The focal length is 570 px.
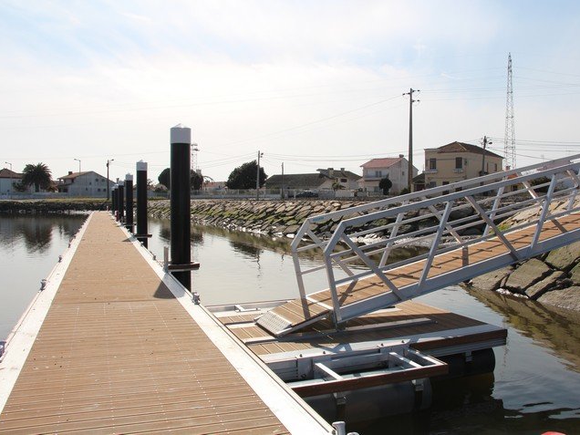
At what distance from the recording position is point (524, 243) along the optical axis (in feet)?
37.3

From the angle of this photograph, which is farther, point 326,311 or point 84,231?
point 84,231

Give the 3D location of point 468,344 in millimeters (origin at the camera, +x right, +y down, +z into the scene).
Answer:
(3101, 2205, 9777)

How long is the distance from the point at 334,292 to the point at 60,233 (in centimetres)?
4204

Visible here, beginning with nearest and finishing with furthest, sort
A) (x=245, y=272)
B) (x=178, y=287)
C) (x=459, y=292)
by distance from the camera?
1. (x=178, y=287)
2. (x=459, y=292)
3. (x=245, y=272)

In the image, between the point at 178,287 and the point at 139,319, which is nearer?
the point at 139,319

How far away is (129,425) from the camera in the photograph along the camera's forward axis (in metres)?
4.84

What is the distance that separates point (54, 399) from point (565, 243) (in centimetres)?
991

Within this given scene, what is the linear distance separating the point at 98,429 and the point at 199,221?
192 feet

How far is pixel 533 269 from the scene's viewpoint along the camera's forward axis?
17859mm

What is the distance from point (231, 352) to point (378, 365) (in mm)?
2917

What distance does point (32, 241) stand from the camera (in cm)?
3870

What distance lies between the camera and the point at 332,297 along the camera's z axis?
9.39 m

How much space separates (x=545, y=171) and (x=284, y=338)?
20.4 feet

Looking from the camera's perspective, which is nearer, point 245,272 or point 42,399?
point 42,399

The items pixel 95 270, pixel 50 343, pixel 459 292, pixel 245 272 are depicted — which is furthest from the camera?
pixel 245 272

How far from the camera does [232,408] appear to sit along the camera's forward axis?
524 cm

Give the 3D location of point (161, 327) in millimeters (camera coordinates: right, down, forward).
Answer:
(-1838, 1585, 8181)

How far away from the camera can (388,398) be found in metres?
8.33

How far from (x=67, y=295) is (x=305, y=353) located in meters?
4.81

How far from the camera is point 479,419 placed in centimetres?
884

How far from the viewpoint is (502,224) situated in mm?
25578

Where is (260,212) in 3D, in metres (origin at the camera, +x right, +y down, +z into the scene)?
(-2.79, -0.51, 53.56)
